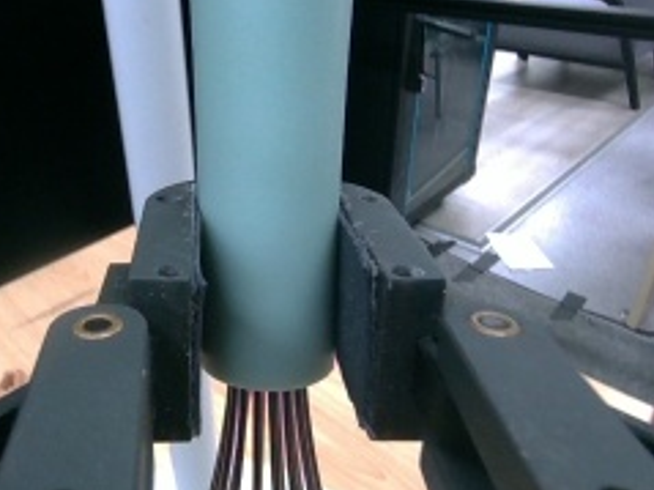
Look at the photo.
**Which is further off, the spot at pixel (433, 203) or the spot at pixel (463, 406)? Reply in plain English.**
The spot at pixel (433, 203) is more distant.

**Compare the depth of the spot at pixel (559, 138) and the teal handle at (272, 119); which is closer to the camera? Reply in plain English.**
The teal handle at (272, 119).

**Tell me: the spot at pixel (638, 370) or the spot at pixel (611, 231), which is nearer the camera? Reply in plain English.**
Pretty sure it's the spot at pixel (638, 370).

